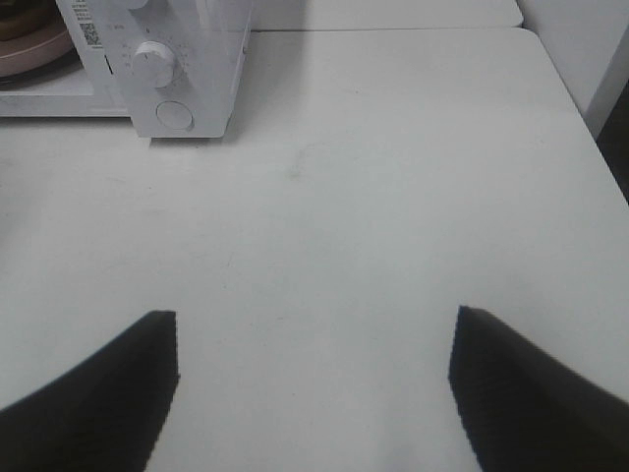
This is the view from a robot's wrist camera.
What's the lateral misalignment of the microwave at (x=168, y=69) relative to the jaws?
left: 12.3 centimetres

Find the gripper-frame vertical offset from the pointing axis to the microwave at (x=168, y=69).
up: 3.8 centimetres

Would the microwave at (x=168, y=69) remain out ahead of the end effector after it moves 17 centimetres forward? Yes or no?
yes

